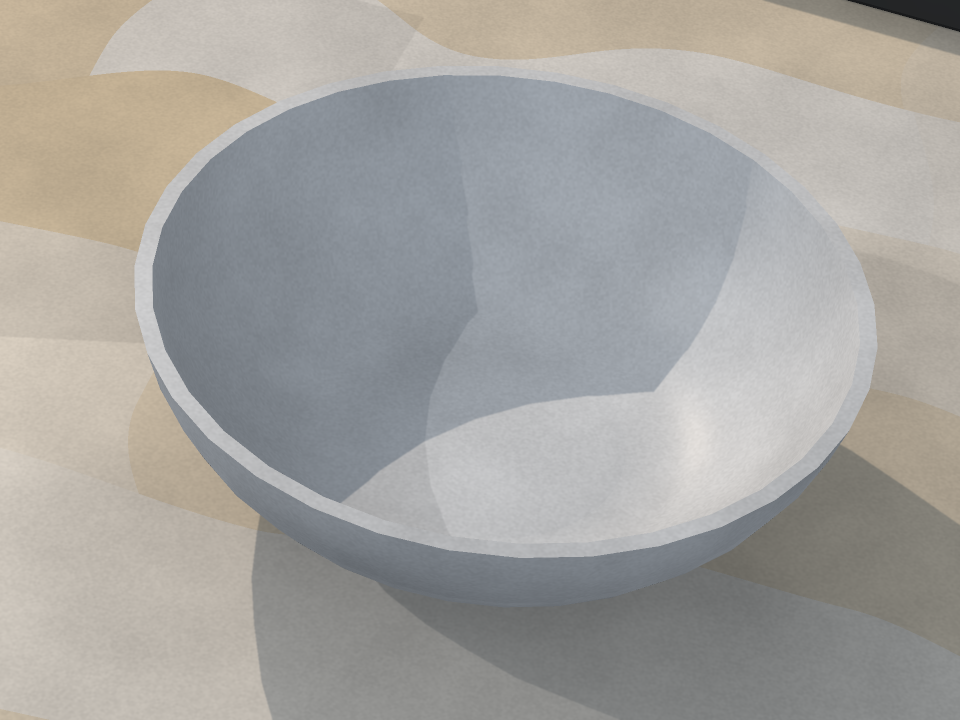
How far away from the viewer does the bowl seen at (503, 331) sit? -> Approx. 18.9 inches
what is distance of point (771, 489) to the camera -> Approx. 15.8 inches
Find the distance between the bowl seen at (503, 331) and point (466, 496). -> Approx. 1.8 inches
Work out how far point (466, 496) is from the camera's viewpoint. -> Approx. 17.6 inches
